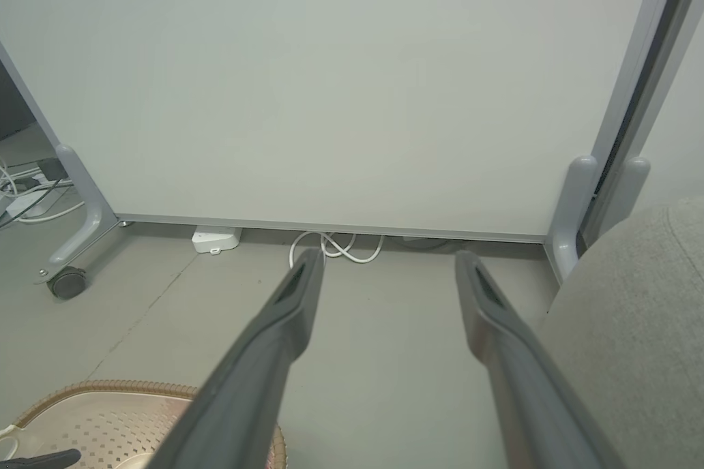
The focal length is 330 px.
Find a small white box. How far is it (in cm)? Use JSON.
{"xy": [215, 239], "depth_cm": 72.3}
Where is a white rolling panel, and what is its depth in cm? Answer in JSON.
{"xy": [331, 109], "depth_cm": 51.3}
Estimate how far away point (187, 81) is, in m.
0.511
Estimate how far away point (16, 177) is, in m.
0.960
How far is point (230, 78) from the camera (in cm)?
50.1
